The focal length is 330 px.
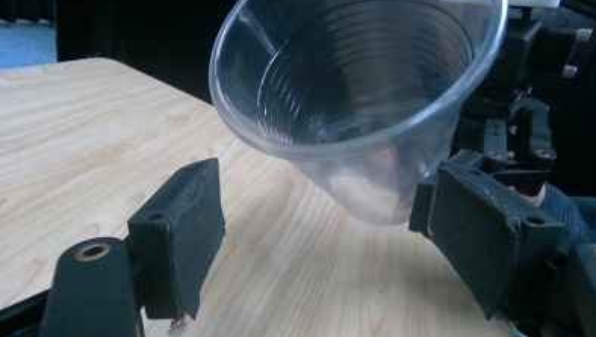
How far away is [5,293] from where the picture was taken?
18.1 cm

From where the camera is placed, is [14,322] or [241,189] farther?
[241,189]

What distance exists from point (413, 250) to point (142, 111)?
35.4cm

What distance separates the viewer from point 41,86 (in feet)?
1.20

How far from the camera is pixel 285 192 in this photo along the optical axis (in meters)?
0.36

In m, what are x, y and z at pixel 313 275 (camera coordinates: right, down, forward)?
(0.013, 0.090, 0.272)

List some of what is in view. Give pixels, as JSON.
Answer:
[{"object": "cup", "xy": [354, 88]}]

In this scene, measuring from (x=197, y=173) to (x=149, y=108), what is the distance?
0.36 meters

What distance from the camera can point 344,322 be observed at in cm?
24.2

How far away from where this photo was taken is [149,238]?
69mm

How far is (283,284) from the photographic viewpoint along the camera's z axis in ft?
0.83

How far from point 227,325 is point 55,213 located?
0.15m

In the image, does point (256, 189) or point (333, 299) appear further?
point (256, 189)

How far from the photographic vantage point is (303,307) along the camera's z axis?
242 millimetres

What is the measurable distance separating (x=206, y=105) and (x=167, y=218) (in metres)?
0.43

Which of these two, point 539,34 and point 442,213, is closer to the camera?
point 442,213

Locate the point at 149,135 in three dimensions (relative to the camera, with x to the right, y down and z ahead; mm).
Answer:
(-165, -37, 360)

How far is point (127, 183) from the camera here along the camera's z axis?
28.7 centimetres
